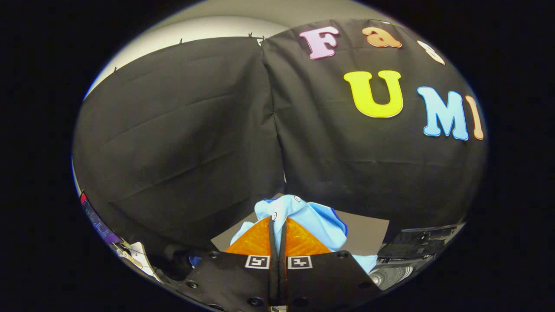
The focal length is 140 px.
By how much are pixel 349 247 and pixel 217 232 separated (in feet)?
2.68

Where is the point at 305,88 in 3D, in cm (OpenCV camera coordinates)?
(14.7, -50.7, 73.3)

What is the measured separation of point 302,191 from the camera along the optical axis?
1.02 meters

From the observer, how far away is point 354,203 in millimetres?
835

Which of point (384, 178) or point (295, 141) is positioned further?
point (295, 141)

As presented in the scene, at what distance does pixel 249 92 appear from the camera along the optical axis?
740 millimetres

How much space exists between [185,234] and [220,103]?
905mm

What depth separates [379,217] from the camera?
0.73 meters

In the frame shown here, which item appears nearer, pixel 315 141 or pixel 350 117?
pixel 350 117

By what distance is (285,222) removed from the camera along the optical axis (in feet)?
0.40

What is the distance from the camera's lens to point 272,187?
936 millimetres

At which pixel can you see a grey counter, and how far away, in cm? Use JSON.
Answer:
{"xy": [364, 236], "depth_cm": 24.3}

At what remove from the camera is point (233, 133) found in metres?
0.73

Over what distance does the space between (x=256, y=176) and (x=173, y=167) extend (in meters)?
0.49

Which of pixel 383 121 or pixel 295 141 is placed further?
pixel 295 141

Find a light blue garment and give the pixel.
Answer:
(316, 219)

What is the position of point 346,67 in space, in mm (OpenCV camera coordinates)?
(366, -610, 556)

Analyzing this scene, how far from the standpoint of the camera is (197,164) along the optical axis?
24.99 inches

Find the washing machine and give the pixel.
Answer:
(392,273)

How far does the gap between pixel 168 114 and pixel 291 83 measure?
72.6cm
